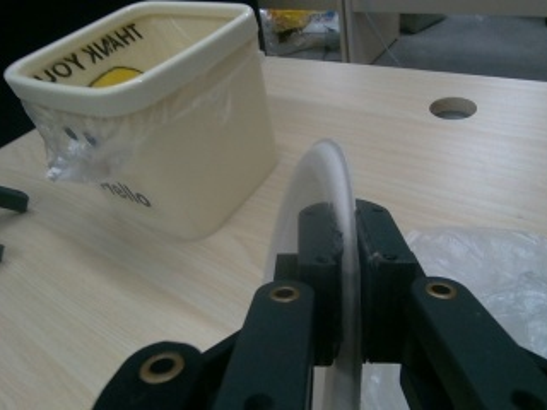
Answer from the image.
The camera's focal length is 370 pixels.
> Where along the depth axis is the spot at (376, 229), counting from the camera? Reply in plain English.
The camera depth at the spot at (376, 229) is 8.6cm.
> Tell me how far into the scene the spot at (77, 282) sits, measured from the camera. Reply in plain English.
Along the camera's viewing axis, the spot at (77, 282) is 33.2cm out.
> Given the spot at (62, 19) and the spot at (108, 311), return the one farther from the camera. Reply in plain English.
Between the spot at (62, 19) and the spot at (108, 311), the object deeper in the scene is the spot at (62, 19).
> How far away from the viewer does the spot at (258, 250) sit? Reply in plain English.
From where the picture was taken, the spot at (258, 250) is about 31.1cm away.
